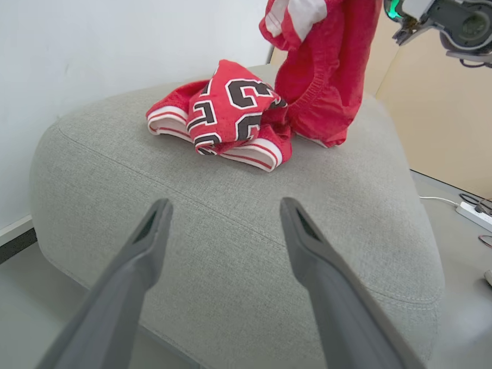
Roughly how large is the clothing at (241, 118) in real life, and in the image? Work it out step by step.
Actual span ~ 15.6 cm
Edges: (174, 90), (290, 138)
Span in the image = sqrt((290 - 174)**2 + (138 - 90)**2) = 126 px
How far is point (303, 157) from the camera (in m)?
0.353
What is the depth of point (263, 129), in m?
0.308
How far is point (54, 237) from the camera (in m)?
0.371
